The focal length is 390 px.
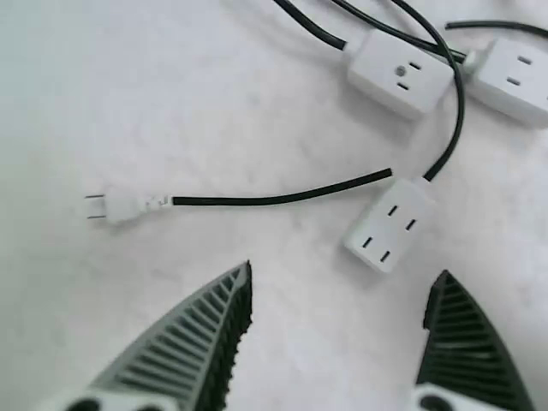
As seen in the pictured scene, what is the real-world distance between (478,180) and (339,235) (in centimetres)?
7.8

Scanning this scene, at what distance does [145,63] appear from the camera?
216mm

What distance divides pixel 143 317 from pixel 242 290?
13.3cm

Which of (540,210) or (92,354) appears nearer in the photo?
(540,210)

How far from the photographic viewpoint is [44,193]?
22.9 cm

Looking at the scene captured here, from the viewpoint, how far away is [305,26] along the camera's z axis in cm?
20.3

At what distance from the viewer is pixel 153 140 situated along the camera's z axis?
22.0 cm

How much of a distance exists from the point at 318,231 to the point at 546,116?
126 mm

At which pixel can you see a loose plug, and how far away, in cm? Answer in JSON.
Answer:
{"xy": [116, 206], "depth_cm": 21.6}

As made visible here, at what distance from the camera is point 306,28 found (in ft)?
0.666

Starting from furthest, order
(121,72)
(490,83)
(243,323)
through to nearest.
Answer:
(121,72) → (490,83) → (243,323)

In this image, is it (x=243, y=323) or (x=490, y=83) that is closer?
(x=243, y=323)

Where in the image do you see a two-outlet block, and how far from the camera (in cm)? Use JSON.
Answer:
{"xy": [390, 226], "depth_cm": 20.5}

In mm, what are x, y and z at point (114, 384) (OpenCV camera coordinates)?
(-33, 40, 85)

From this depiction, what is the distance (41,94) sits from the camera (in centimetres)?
22.3

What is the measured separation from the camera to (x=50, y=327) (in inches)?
9.20

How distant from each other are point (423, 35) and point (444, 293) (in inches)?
5.77

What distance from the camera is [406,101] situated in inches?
7.82

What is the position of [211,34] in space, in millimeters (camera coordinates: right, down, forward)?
(-29, -89, 211)
